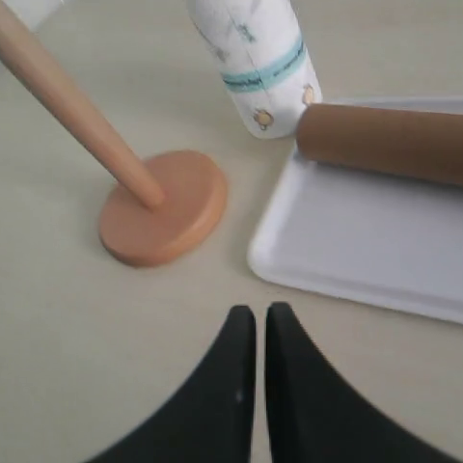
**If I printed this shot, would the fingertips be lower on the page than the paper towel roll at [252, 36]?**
yes

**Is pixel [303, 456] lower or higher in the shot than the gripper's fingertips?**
lower

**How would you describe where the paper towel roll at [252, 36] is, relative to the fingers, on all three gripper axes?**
left 0.2 cm, then up 7.0 cm, then forward 28.8 cm

